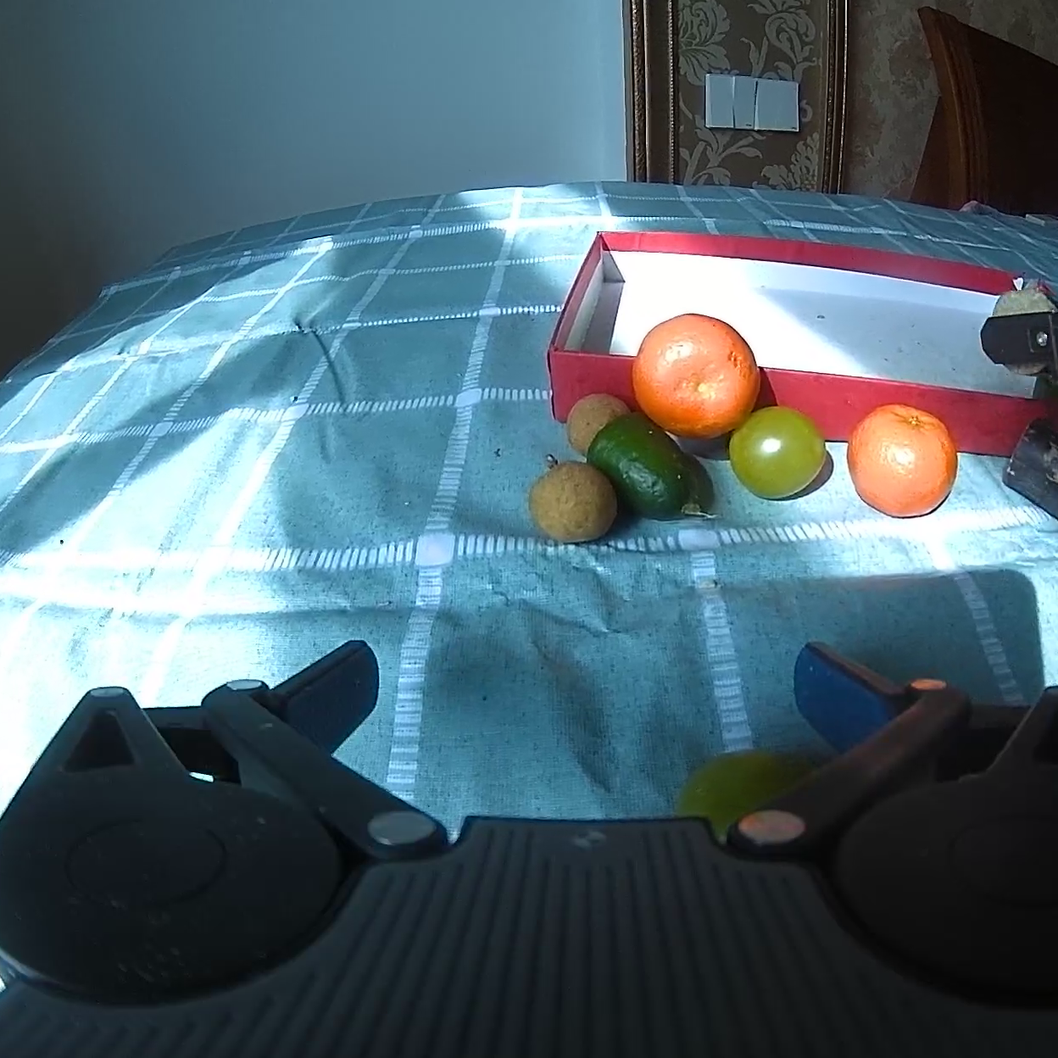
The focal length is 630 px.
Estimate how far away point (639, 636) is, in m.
0.181
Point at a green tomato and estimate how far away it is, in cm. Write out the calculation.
Location: (776, 451)
Opposite edges: (744, 485), (809, 420)
Span in pixels = √((809 − 744)² + (485 − 420)²) = 92 px
Actual span ≈ 3.4 cm
Depth = focal length × actual span ÷ span in pixels = 630 × 3.4 ÷ 92 = 23.3 cm
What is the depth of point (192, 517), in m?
0.229
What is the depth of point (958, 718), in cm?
8.1
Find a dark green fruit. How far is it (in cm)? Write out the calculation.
Location: (648, 470)
Opposite edges: (603, 427), (690, 514)
Span in pixels = √((690 − 603)² + (514 − 427)²) = 123 px
Actual span ≈ 4.2 cm
Depth = focal length × actual span ÷ span in pixels = 630 × 4.2 ÷ 123 = 21.5 cm
